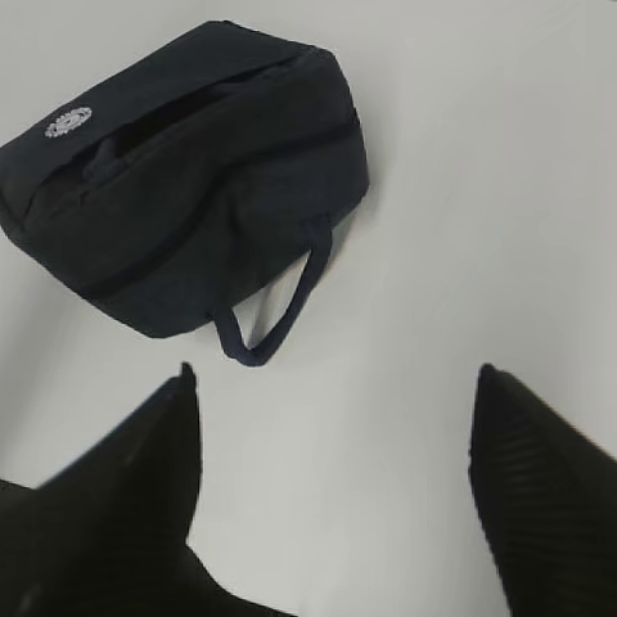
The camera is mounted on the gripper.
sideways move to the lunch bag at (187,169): Left: 81mm.
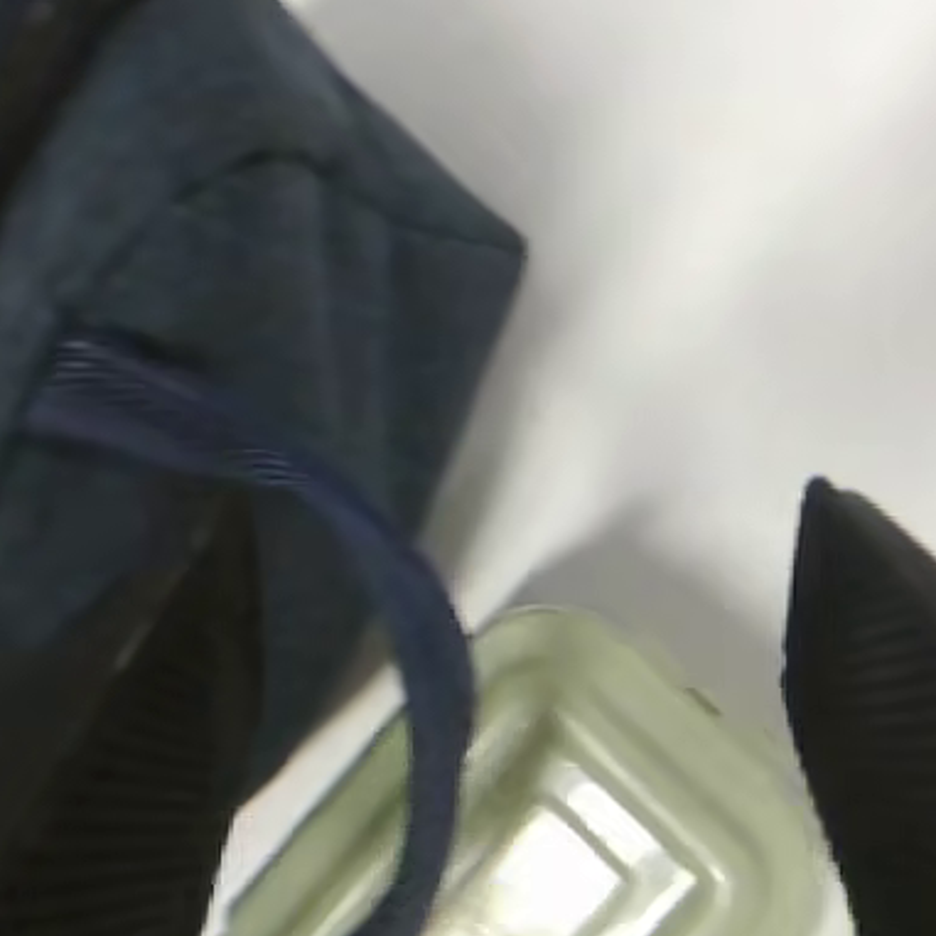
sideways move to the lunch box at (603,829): Right: 20mm.
